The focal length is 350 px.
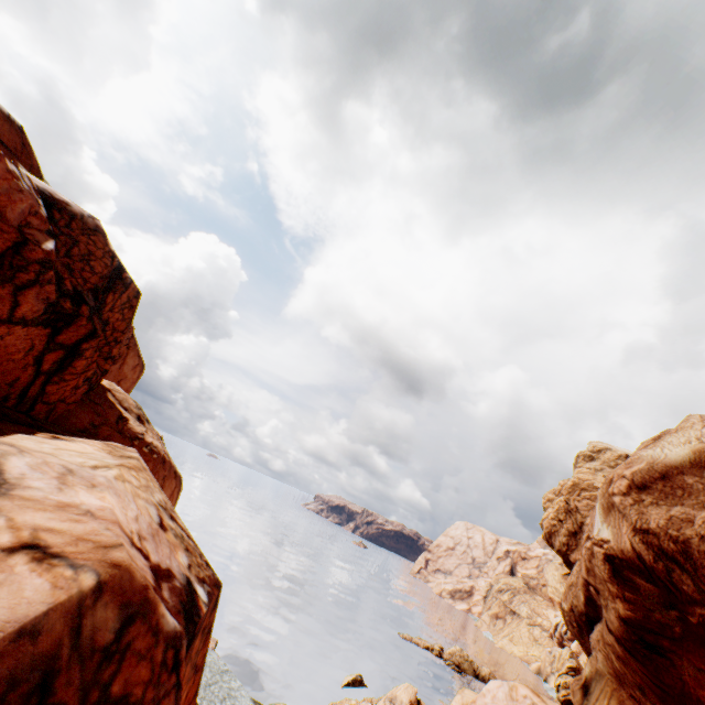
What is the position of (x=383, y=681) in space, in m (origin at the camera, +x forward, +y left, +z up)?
(42.28, -3.77, -39.44)

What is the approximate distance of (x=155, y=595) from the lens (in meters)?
5.65

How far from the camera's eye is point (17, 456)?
653 cm

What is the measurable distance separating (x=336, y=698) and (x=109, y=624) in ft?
139

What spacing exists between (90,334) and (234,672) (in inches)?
1361

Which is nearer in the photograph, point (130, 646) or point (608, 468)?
point (130, 646)

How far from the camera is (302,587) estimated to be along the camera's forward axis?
212ft

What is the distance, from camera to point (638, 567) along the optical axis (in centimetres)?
1380

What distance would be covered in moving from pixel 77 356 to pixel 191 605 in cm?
1156

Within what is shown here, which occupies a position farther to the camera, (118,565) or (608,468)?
(608,468)

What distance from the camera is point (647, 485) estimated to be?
563 inches

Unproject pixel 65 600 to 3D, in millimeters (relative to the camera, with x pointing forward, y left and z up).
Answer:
(4461, 3631, -3144)

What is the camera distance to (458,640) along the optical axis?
2936 inches

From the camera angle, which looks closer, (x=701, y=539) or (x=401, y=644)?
(x=701, y=539)

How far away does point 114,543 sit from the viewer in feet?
18.4

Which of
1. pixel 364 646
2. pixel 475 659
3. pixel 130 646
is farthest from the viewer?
pixel 475 659

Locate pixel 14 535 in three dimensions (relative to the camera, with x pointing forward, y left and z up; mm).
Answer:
(4852, 4647, -2524)

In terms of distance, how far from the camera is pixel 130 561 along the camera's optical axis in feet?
17.9

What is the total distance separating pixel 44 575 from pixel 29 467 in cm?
272

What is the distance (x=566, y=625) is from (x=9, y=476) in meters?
29.4

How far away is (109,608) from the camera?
16.0 feet

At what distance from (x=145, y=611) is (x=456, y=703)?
32.8 meters

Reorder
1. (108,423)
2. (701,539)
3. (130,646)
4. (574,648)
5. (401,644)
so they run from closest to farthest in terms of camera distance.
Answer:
1. (130,646)
2. (701,539)
3. (108,423)
4. (401,644)
5. (574,648)
